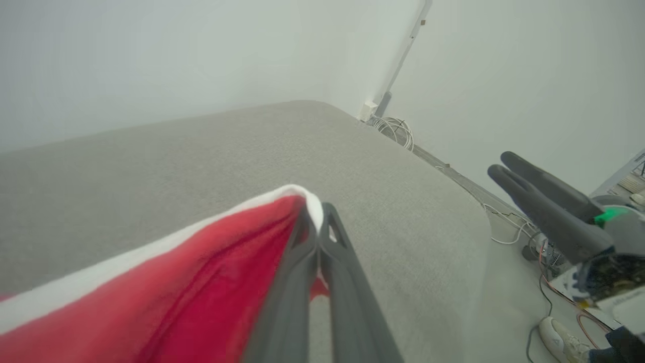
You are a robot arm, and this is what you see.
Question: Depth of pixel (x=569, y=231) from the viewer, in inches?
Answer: I'd say 5.1 inches.

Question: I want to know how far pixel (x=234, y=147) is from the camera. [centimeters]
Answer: The depth is 36.7 centimeters.

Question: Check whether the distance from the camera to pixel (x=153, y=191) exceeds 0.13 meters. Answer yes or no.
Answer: Yes

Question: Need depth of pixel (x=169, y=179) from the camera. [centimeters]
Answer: The depth is 27.6 centimeters.

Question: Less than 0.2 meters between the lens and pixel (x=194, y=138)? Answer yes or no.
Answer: No

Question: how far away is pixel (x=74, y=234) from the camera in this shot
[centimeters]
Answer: The camera is 19.4 centimeters from pixel (x=74, y=234).

